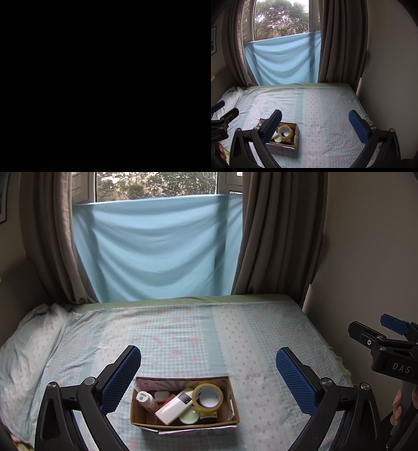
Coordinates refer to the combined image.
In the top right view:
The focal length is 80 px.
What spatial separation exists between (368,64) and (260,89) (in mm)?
1400

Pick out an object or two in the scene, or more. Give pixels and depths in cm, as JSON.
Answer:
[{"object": "tape roll", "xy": [285, 132], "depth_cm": 46.2}, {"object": "box", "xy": [296, 134], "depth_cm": 43.6}]

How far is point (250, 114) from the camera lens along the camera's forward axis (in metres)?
0.59

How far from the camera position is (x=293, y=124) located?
0.49 meters

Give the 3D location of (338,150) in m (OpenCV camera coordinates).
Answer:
(0.163, 0.420, 0.397)

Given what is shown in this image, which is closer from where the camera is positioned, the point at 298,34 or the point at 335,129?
the point at 335,129

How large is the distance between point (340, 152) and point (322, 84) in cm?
77.4

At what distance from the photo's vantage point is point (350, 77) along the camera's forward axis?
3.262 feet

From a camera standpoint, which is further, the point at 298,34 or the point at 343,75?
the point at 343,75

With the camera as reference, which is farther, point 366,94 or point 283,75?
point 283,75

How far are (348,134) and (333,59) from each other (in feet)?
2.50

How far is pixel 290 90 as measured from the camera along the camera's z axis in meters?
0.89

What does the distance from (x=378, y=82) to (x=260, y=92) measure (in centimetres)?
136.4

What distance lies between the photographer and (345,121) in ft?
1.89

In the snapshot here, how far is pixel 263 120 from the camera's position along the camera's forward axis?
49.5 centimetres

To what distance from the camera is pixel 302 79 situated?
4.012 ft

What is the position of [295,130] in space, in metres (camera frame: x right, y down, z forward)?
(-0.117, 0.267, 0.442)

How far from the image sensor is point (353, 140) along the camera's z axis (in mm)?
440
